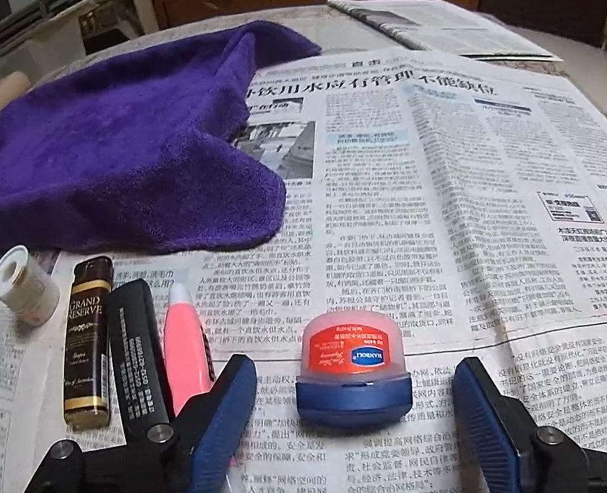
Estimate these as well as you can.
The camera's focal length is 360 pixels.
Q: Measure the pink tube @ (185, 344) to the small jar @ (353, 368), straight line.
A: 2.4 inches
Q: From this vantage point, how far off is the spot at (49, 304)?
A: 5.9 inches
Q: What's the z-distance of the small jar @ (353, 368) from the camera?
A: 4.0 inches
Q: Work out how far the spot at (577, 264) is from the camera's viewpoint.
A: 5.2 inches
Q: Where along the depth axis is the spot at (442, 368), counting from the camera?
A: 4.5 inches
